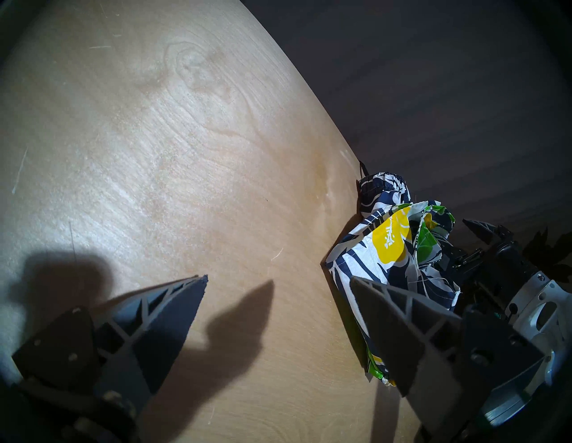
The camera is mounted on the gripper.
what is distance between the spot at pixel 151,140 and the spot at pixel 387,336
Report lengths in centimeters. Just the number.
16.3
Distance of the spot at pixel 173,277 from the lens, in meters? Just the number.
0.120
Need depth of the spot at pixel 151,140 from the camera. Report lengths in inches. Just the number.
5.0
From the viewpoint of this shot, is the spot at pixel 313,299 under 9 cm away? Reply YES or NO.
NO.
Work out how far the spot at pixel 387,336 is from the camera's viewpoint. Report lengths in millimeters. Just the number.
80
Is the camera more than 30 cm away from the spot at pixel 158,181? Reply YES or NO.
NO.
